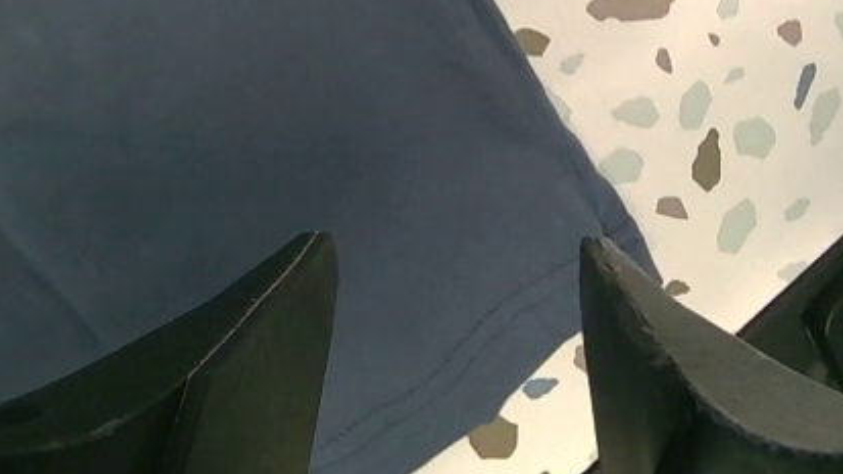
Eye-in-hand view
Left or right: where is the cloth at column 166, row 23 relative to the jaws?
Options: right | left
left
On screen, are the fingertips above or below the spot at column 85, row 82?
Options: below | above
below
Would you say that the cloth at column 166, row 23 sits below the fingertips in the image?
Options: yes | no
no
